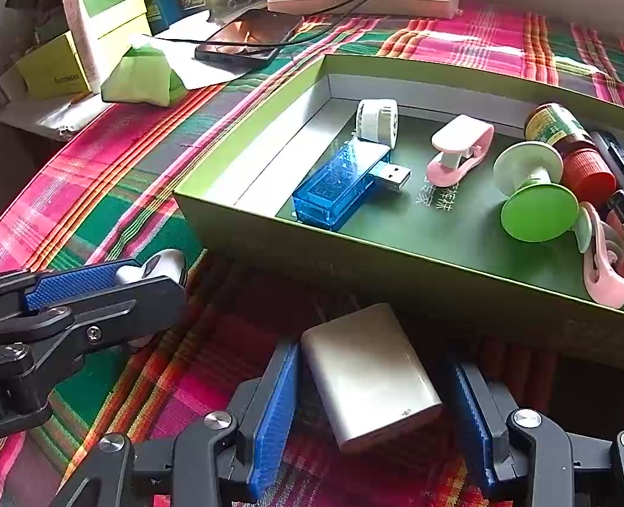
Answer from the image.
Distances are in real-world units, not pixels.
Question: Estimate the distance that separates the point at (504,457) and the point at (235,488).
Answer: It comes to 5.8 cm.

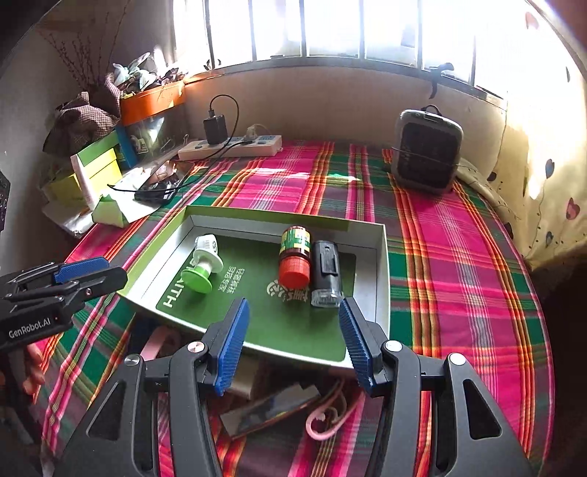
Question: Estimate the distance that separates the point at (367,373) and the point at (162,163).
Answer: It comes to 63.7 cm.

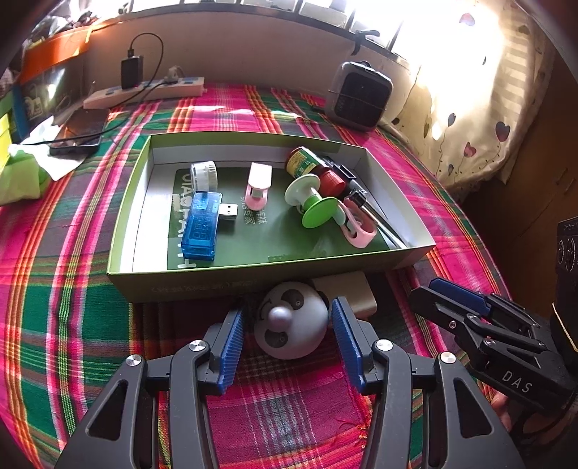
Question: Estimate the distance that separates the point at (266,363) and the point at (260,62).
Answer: It comes to 57.8 cm.

